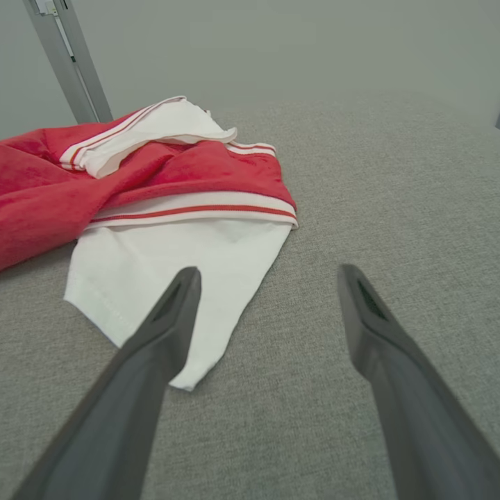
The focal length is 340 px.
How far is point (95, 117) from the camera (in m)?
0.710
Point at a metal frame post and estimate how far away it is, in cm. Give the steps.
Location: (69, 62)
Edges: (51, 66), (87, 51)
Size in the image = √((87 - 51)² + (66 - 51)²) = 39 px
True size ≈ 7.5 cm
Depth = focal length × true size / size in the image = 340 × 7.5 / 39 = 65.4 cm
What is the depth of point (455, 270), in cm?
20.0
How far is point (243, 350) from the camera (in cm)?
17.4
